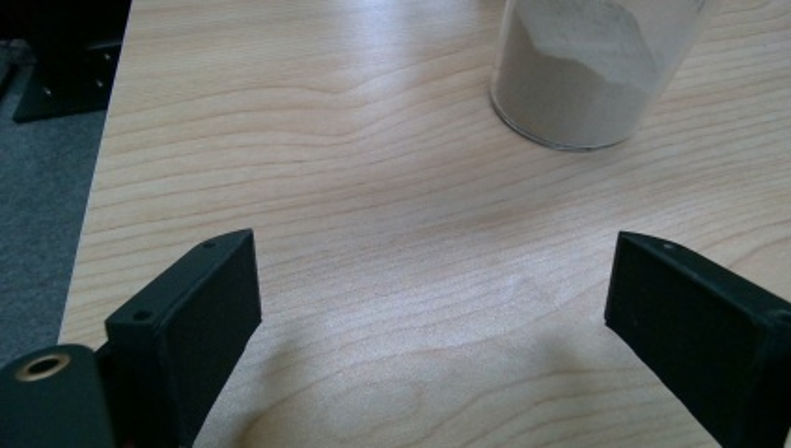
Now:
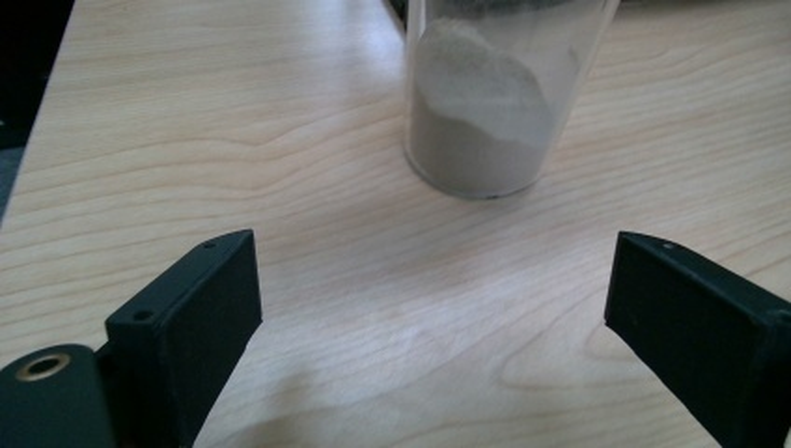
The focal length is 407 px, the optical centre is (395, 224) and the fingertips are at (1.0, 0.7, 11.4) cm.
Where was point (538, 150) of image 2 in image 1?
[639, 100]
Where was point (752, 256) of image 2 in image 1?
out of view
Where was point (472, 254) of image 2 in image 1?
[570, 205]
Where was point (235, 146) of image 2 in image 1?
[316, 94]
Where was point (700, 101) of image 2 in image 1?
out of view
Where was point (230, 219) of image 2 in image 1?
[317, 164]
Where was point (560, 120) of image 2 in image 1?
[669, 68]
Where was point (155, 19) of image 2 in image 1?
out of view
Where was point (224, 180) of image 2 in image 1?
[308, 126]
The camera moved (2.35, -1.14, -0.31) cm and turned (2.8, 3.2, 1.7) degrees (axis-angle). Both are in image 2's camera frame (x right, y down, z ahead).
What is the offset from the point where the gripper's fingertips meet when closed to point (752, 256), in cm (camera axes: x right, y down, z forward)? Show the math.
Match in image 1: out of view, so can't triangulate
Depth ≈ 14.1 cm
Right of the camera = (x − centre x) × depth / focal length = (752 − 395) × 14.1 / 407 = 12.4 cm
Down from the camera = (y − centre y) × depth / focal length = (256 − 224) × 14.1 / 407 = 1.1 cm
From the fingertips = (right, down, depth) − fingertips = (12.4, 1.1, 14.1) − (1.0, 0.7, 11.4) = (11.4, 0.4, 2.7) cm
Between the fingers? no
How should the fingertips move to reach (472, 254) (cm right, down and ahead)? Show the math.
Match in image 1: (570, 205)
Lens distortion: small
Without the rotation = (570, 205) rotated by (-2.8, -3.2, -1.7) degrees = (543, 220)
Shift in x = 543 − 472 = 71 px
Pixels from centre = 543 − 395 = 148 px
Depth = (focal length × move right − pixels from centre × move ahead) / shift = (407 × 2.35 − 148 × (-0.31)) / 71 = (956.45 − (-45.88)) / 71 = 1002.33 / 71 = 14.1 cm
Right of the camera = (x − centre x) × depth / focal length = (472 − 395) × 14.1 / 407 = 2.7 cm
Down from the camera = (y − centre y) × depth / focal length = (254 − 224) × 14.1 / 407 = 1.0 cm
From the fingertips = (right, down, depth) − fingertips = (2.7, 1.0, 14.1) − (1.0, 0.7, 11.4) = (1.7, 0.3, 2.7) cm
Between the fingers? no
